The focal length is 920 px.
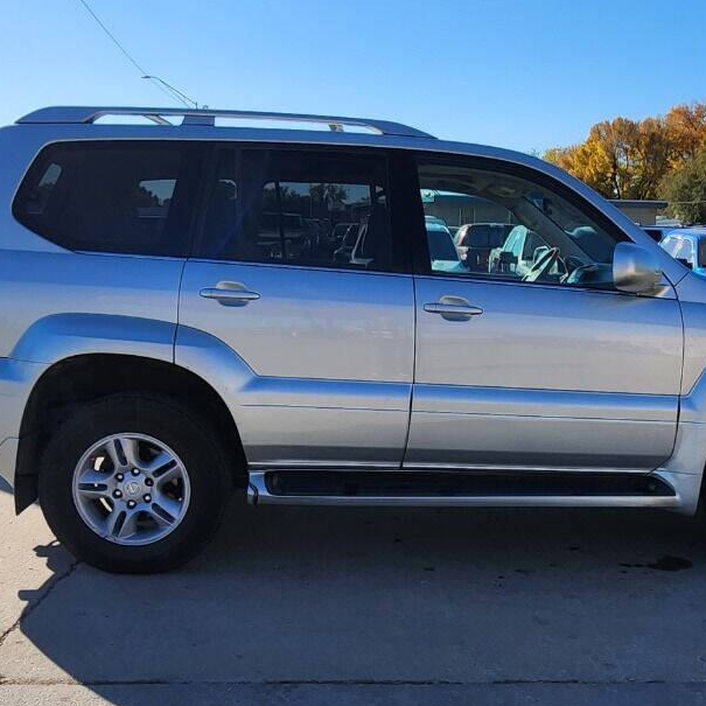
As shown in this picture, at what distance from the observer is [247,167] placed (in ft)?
14.6

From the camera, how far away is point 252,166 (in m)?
4.45

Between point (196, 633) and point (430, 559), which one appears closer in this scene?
point (196, 633)

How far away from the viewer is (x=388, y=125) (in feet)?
15.0

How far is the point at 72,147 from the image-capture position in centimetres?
448

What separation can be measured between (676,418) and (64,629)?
9.48 feet

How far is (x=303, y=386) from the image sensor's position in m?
4.26

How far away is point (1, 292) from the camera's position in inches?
168

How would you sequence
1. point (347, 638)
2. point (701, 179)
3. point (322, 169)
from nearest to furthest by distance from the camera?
point (347, 638), point (322, 169), point (701, 179)

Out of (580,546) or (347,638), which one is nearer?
(347,638)

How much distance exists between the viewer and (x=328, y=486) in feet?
14.1

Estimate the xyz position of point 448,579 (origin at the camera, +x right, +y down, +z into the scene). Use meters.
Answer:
(0.47, 1.10, 4.40)

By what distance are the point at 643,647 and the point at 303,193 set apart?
2.55 metres

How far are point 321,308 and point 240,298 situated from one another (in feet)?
1.19

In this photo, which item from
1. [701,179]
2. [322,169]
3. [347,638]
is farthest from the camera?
[701,179]

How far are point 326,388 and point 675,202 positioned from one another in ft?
240

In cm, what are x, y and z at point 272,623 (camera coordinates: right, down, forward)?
(-35, 116, 392)

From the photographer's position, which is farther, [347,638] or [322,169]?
[322,169]

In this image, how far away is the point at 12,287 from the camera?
426cm

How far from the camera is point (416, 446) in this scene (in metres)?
4.33

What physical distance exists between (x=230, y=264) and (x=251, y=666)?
180 cm

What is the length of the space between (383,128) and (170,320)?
4.55ft

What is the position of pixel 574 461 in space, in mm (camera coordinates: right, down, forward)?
(1067, 521, 4334)
